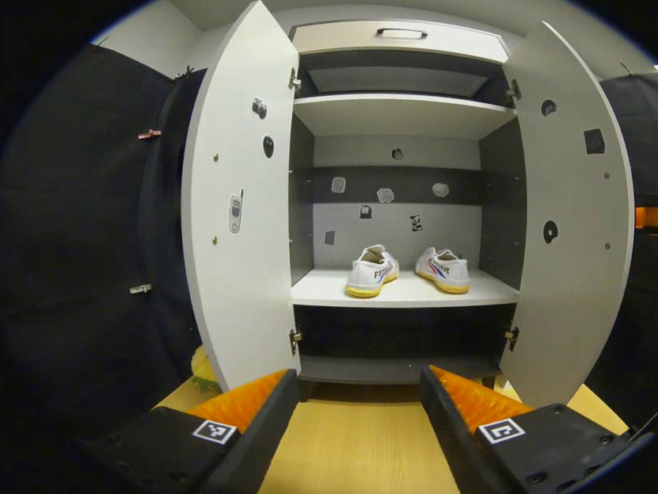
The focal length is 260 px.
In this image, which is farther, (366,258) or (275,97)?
(366,258)

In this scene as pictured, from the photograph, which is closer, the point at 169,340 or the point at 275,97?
the point at 275,97

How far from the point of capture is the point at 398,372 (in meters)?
0.455

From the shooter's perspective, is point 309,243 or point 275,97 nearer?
point 275,97

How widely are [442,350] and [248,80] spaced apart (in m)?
0.709

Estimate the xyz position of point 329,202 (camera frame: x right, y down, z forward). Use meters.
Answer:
(-0.002, -0.146, 0.727)

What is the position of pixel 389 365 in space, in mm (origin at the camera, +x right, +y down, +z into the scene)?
(125, 292, 484)

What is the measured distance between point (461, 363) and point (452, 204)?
1.600 ft

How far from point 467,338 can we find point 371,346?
260mm

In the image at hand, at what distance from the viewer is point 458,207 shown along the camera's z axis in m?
0.653

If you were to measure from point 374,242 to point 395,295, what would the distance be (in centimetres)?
27.4

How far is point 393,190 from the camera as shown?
0.687 meters

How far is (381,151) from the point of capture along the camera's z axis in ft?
2.241

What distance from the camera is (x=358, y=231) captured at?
71.9cm

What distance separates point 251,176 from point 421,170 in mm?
524

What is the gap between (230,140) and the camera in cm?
26.1

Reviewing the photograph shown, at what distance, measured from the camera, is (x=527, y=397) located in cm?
26.2

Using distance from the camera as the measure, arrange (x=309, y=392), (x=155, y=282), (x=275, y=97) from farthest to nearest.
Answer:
(x=155, y=282) → (x=309, y=392) → (x=275, y=97)

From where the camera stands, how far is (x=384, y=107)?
48.4 centimetres

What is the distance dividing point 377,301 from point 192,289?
32.1 centimetres

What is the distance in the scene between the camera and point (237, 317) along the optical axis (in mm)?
293

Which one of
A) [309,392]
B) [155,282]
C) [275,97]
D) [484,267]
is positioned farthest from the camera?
[155,282]

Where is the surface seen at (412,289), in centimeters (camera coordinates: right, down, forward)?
(17.5, 10.0, 50.4)
